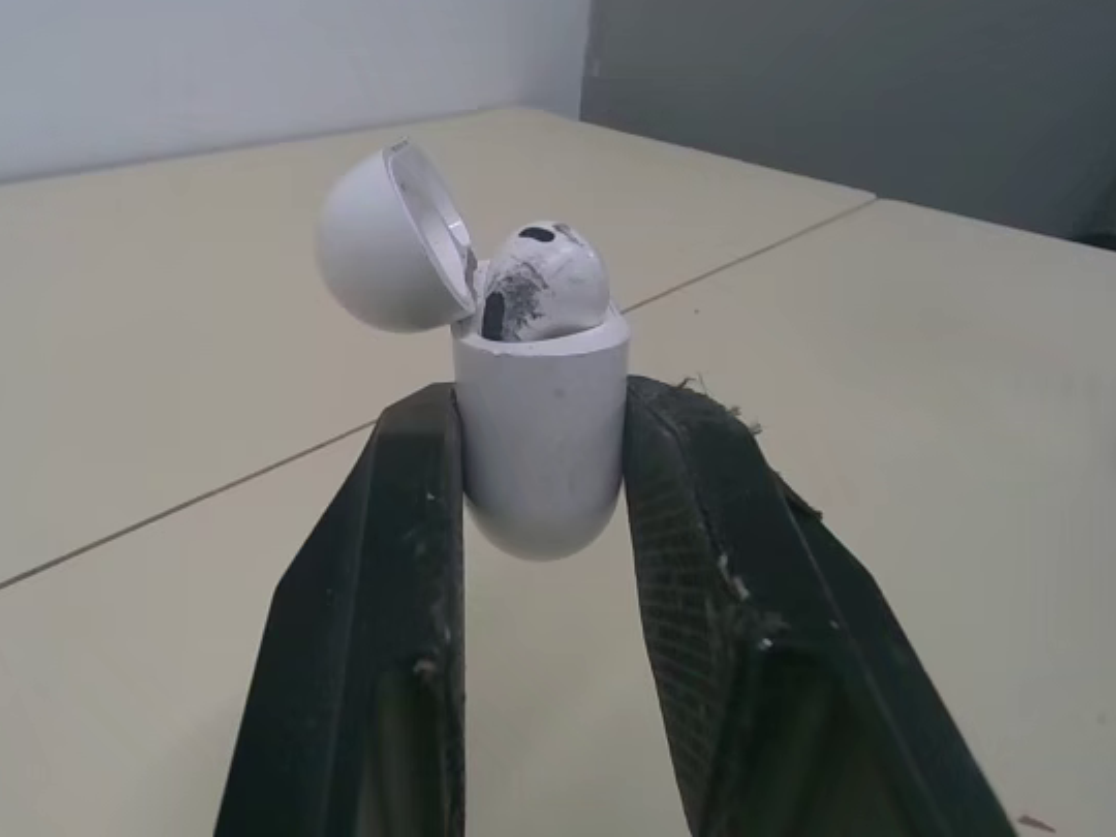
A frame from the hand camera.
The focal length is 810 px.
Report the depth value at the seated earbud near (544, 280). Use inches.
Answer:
3.3 in
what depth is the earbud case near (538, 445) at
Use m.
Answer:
0.084 m
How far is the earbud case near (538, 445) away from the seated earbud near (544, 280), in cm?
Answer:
1.7 cm
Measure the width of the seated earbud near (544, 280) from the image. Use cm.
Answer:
1.3 cm
